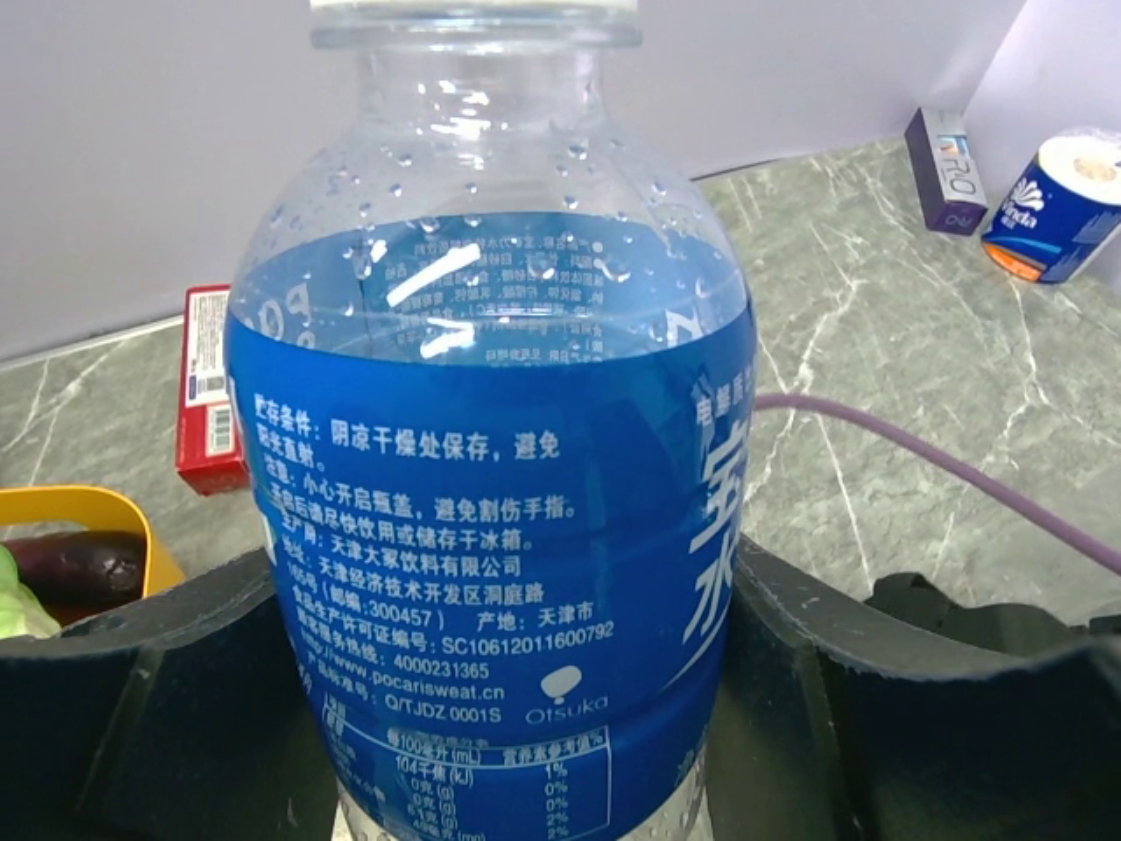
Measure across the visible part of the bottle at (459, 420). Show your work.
True size ~ 5.7 cm
Edges: (240, 420), (748, 420)
Size in pixels = 748 - 240 = 508 px
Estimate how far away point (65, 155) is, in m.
0.50
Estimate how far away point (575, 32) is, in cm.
7.2
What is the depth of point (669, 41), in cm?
63.2
